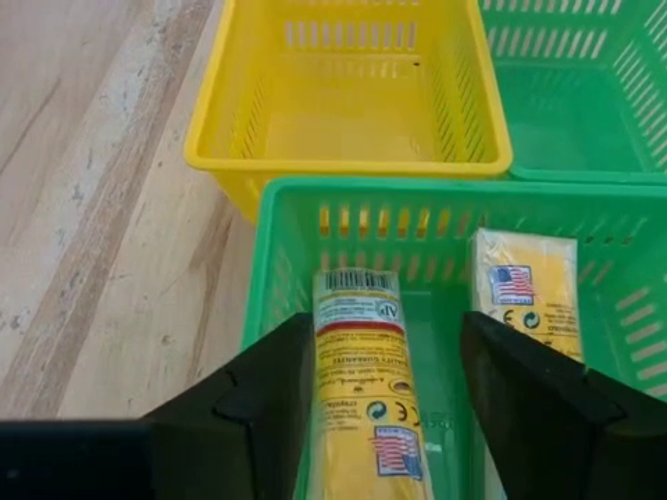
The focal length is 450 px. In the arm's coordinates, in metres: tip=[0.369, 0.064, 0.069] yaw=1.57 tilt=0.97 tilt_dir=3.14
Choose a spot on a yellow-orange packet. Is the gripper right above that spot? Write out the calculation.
Yellow-orange packet: pixel (367, 442)
Going straight down, the gripper lands at: (374, 379)
Gap right in the picture ≈ -0.003 m
Gap up in the picture ≈ -0.019 m
Picture right, in the arm's axes = (cos(yaw), sin(yaw)) = (cos(1.57), sin(1.57)) = (0.001, 1.000)
Picture up, in the arm's axes = (-sin(yaw), cos(yaw)) = (-1.000, 0.001)
Move = gap right * picture right + gap up * picture up = -0.003 * (0.001, 1.000) + (-0.019) * (-1.000, 0.001) = (0.019, -0.003) m
New position = tip + move = (0.369, 0.064) + (0.019, -0.003) = (0.388, 0.061) m
Length of the move = sqrt(0.019^2 + (-0.003)^2) = 0.019 m
Lined up (within 0.02 m)? 0.019 < 0.02, so yes
